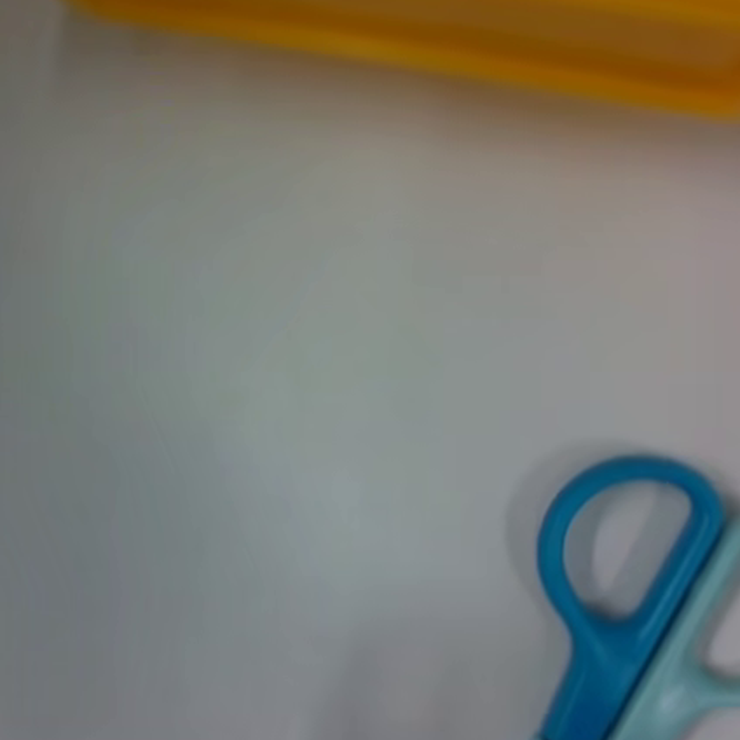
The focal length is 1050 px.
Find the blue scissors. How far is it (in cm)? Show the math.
Position in the image: (613, 648)
Endpoints: (544, 583), (657, 645)
Size in pixels = √((657 - 544)² + (645 - 583)²) = 129 px
Real size ≈ 2.1 cm
Distance = focal length × real size / size in pixels = 1050 × 2.1 / 129 = 17.1 cm
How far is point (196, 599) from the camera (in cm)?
19.9
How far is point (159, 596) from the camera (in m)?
0.200
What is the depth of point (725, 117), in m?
0.178
